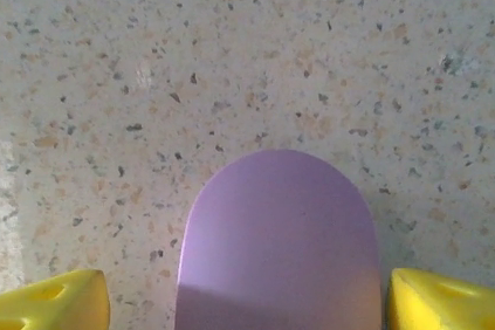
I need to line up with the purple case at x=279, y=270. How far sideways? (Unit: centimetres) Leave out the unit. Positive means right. 0.6
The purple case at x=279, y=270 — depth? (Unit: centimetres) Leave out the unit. 8.8
